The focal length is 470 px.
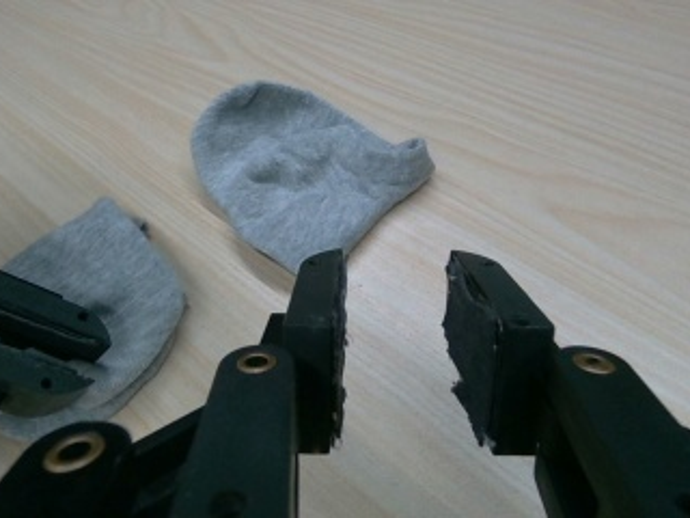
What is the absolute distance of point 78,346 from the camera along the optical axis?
0.148m

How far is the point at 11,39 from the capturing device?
1.003ft

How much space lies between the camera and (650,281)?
0.173 meters

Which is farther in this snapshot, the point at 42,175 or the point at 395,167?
the point at 42,175

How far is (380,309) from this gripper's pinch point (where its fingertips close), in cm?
6.3

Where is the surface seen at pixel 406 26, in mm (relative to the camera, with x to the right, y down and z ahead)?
(38, -143, 287)

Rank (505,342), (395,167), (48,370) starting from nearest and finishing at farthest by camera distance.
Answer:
(505,342) < (48,370) < (395,167)

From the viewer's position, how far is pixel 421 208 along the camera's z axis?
201 mm

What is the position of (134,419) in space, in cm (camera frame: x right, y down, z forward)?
(-6.9, 5.3, 15.6)

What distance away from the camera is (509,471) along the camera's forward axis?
13.9 cm

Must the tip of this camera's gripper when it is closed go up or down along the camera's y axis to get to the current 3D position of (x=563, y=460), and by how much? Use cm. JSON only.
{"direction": "down", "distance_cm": 2.2}

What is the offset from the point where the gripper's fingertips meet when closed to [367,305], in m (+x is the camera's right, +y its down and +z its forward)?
(-0.003, 0.011, 0.063)

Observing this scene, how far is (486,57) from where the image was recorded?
0.264 meters

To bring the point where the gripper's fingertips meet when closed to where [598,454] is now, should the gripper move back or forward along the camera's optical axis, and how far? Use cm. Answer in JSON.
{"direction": "back", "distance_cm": 5.9}

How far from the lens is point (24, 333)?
5.68 inches

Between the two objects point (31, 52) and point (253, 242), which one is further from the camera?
point (31, 52)

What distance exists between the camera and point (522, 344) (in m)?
0.070

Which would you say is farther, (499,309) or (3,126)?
(3,126)

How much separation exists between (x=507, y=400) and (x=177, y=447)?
1.93 inches

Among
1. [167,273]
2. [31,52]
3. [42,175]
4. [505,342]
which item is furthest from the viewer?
[31,52]

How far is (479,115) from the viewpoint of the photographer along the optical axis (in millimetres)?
235

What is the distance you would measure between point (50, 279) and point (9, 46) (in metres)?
0.221

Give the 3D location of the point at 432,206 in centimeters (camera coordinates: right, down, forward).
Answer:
(3.8, -2.3, 20.1)

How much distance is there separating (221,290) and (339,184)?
0.065 meters

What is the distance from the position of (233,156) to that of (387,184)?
0.074 m

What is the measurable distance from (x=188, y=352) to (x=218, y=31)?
8.67 inches

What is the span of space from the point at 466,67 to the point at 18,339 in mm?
242
